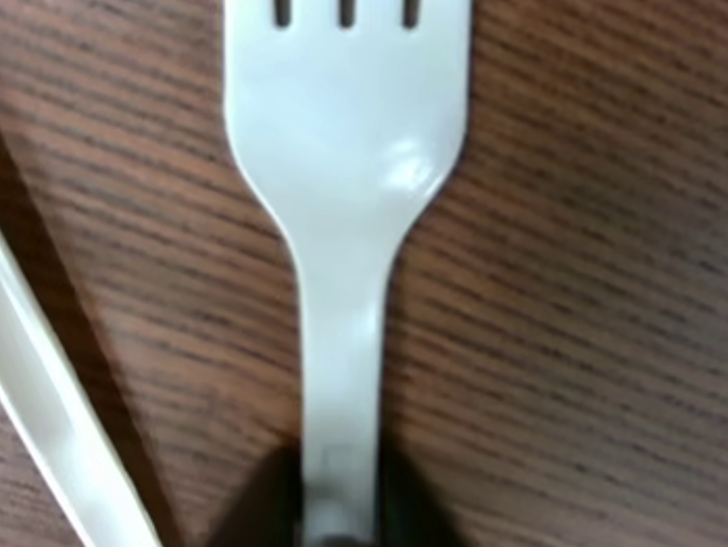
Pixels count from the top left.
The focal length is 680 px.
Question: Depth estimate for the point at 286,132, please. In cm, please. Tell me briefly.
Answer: Around 7.7 centimeters.

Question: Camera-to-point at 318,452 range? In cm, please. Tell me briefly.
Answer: Close to 9.2 centimeters.

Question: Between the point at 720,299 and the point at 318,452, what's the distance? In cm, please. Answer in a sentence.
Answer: The distance is about 5.7 centimeters.

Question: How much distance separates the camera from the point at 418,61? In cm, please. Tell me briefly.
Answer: About 7.5 centimeters from the camera.

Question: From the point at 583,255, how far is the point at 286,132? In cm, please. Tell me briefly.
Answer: Roughly 4.1 centimeters.

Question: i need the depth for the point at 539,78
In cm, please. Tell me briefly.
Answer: 7.9 centimeters.

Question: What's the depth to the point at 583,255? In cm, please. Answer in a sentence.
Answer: It's 8.7 centimeters away.

